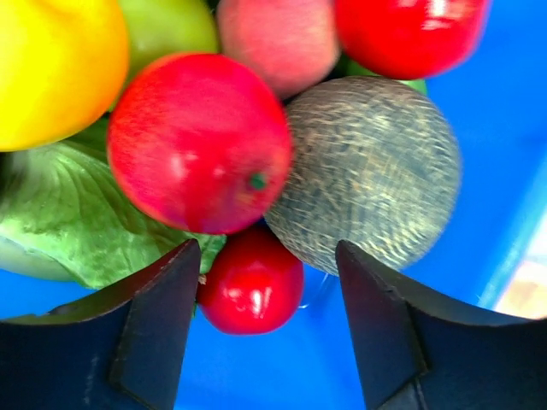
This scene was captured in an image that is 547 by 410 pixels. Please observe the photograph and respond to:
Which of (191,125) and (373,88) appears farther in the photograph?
(373,88)

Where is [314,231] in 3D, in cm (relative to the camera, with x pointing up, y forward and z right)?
(-1.2, 16.9, 2.0)

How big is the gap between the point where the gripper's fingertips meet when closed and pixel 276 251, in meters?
0.07

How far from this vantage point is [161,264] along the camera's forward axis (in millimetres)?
114

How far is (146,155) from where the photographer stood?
0.12 metres

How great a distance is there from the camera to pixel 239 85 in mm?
131

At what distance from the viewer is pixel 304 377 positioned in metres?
0.22

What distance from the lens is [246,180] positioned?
132mm

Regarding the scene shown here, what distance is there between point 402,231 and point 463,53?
3.57 inches

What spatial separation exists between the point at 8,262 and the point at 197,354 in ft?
0.39

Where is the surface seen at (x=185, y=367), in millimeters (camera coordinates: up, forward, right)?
(-90, 186, -50)

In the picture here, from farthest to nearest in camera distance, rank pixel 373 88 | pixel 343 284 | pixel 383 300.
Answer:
pixel 373 88 → pixel 343 284 → pixel 383 300

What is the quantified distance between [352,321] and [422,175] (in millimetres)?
77

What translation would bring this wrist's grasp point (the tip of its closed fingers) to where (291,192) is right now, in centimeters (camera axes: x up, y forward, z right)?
(2.7, 1.9, 1.0)

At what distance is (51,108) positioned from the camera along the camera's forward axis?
10.3 centimetres

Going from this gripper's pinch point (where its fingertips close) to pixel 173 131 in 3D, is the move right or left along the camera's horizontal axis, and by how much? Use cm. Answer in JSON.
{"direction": "left", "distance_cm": 3.5}

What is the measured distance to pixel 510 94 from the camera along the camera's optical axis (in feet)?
0.63

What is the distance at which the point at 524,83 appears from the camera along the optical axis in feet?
0.61

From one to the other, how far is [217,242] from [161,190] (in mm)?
76

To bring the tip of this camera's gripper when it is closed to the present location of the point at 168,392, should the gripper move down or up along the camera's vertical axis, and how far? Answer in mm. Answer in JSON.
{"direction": "down", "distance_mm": 41}

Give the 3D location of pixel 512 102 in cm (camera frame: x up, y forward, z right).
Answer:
(6.0, 18.9, 13.6)

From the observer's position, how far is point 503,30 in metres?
0.20

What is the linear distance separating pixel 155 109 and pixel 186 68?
21 mm

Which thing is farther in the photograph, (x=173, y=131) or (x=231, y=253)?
(x=231, y=253)

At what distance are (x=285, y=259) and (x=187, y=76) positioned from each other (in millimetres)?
128

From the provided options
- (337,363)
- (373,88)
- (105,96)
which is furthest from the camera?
(337,363)

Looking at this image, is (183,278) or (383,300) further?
(183,278)
